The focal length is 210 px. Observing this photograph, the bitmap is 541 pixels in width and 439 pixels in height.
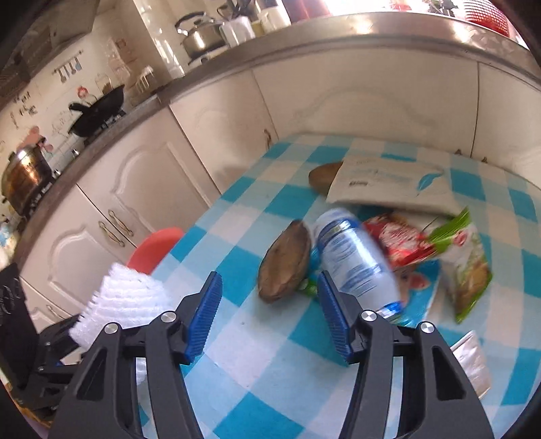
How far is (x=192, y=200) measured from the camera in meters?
0.791

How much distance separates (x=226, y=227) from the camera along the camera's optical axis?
0.873ft

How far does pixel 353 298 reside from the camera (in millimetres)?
86

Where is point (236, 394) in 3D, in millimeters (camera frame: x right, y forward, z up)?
(-29, 125, -139)

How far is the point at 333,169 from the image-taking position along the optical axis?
0.807 feet

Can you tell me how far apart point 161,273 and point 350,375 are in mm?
249

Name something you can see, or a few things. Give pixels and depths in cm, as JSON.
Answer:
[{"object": "bottle", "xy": [355, 260], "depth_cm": 12.1}]

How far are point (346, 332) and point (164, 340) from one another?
0.222 ft

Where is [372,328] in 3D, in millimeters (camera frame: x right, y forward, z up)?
(37, 63, -38)

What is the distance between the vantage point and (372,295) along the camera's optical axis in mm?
104

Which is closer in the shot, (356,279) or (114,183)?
(356,279)

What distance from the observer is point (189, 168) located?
739mm

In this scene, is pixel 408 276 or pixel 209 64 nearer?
pixel 408 276

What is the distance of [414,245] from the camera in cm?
13.3

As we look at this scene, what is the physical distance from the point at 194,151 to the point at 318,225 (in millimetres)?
721

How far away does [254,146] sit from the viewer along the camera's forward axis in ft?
1.705

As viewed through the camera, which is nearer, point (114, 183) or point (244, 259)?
point (244, 259)

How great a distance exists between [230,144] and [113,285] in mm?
538
